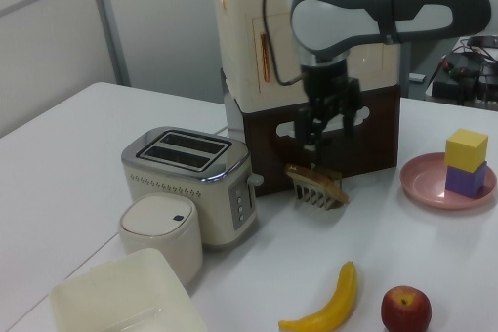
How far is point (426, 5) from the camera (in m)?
0.665
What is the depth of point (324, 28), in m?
0.743
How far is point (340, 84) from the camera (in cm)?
92.9
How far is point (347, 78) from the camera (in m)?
0.939
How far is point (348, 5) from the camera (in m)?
0.718
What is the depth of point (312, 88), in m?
0.934
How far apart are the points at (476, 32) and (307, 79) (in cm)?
31.9
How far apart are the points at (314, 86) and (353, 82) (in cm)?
9.8
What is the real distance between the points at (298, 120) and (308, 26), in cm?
22.0
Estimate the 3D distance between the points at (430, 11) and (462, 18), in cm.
3.6
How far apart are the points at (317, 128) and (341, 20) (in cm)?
26.1
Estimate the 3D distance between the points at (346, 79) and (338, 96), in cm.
4.5
